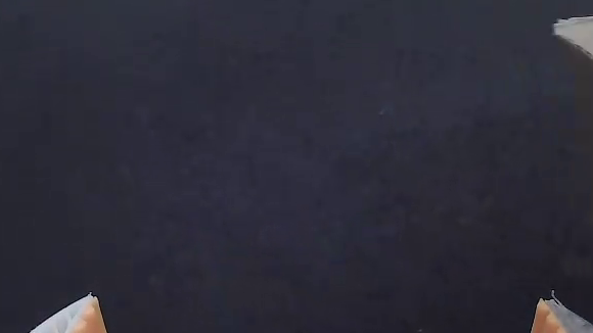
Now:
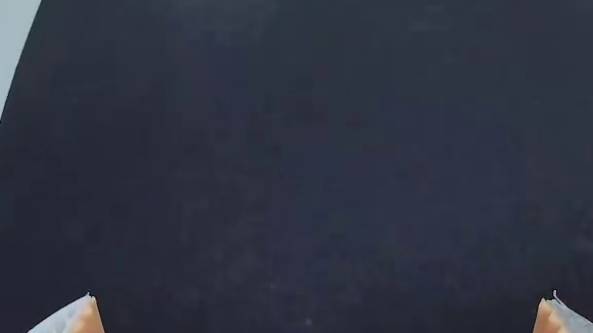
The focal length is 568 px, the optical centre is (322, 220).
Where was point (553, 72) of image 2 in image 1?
[538, 41]
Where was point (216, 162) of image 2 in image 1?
[122, 155]
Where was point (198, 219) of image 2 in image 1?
[100, 226]
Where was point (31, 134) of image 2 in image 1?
out of view
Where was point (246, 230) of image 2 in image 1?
[153, 242]
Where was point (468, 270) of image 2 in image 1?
[427, 300]
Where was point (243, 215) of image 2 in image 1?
[151, 222]
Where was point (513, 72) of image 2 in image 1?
[489, 39]
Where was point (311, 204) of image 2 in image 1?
[231, 210]
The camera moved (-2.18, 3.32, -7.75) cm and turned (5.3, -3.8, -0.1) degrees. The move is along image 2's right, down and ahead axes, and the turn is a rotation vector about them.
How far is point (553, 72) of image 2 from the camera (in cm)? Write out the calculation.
Match in image 1: (538, 41)
Lens distortion: too large to triangulate
Depth: about 41.9 cm
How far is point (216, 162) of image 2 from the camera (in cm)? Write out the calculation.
Match in image 1: (122, 155)
Lens distortion: too large to triangulate
Depth: about 41.6 cm
